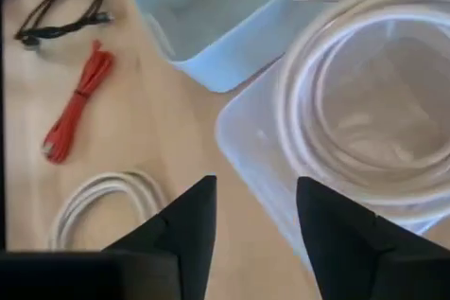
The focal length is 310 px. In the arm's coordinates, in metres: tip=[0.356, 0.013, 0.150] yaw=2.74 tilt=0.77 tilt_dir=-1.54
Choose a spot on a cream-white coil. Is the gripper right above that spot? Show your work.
Cream-white coil: at (404, 100)
Where the gripper would land: (318, 218)
Error right in the picture ≈ 0.078 m
Error up in the picture ≈ 0.093 m
Picture right, in the arm's axes = (cos(yaw), sin(yaw)) = (cos(2.74), sin(2.74)) = (-0.920, 0.391)
Picture up, in the arm's axes = (-sin(yaw), cos(yaw)) = (-0.391, -0.920)
Move = error right × picture right + error up × picture up = 0.078 × (-0.920, 0.391) + 0.093 × (-0.391, -0.920) = (-0.108, -0.055) m
New position = tip + move = (0.356, 0.013) + (-0.108, -0.055) = (0.248, -0.042) m
Distance to move = √((-0.108)² + (-0.055)²) = 0.121 m
Lined up (within 0.02 m)? 0.121 ≥ 0.02, so no
